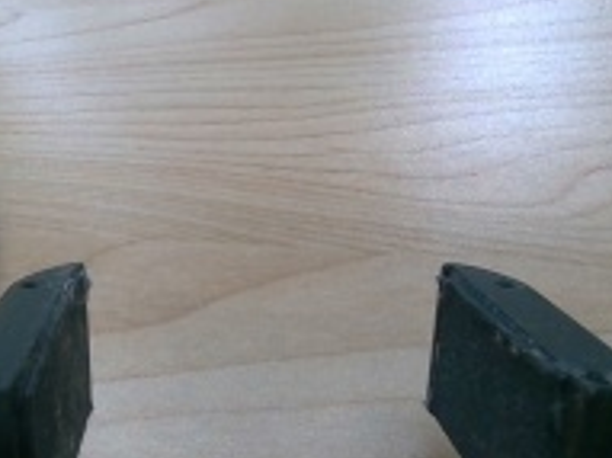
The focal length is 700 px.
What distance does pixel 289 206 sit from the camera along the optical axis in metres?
0.157

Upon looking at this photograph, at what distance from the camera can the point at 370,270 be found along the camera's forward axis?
0.144 meters

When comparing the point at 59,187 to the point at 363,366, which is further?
the point at 59,187

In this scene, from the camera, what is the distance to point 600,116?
6.53 inches

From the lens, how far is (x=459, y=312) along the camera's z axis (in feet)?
0.303

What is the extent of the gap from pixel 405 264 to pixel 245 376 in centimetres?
4.0

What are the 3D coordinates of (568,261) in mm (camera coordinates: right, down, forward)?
(50, 6, 141)

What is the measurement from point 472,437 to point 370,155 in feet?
0.289

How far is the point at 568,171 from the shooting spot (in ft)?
0.513

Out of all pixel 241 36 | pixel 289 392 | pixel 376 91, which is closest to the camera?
pixel 289 392

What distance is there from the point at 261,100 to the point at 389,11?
4.7cm

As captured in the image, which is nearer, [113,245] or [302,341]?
[302,341]

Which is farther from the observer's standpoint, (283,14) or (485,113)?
(283,14)

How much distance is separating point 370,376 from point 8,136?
12.2 cm

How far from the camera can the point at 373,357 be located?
130 millimetres

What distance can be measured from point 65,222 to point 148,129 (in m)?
0.035

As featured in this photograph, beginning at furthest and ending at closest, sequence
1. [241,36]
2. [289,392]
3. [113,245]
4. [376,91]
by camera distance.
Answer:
[241,36] > [376,91] > [113,245] > [289,392]

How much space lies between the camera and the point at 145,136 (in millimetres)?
178

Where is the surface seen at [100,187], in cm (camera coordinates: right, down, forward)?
(-5.0, -1.0, 16.8)

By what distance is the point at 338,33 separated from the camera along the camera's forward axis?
0.648 ft

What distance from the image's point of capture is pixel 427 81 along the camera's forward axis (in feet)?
0.592

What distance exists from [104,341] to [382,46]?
0.107 meters

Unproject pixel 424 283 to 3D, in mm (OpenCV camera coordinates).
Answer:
(23, 11, 141)
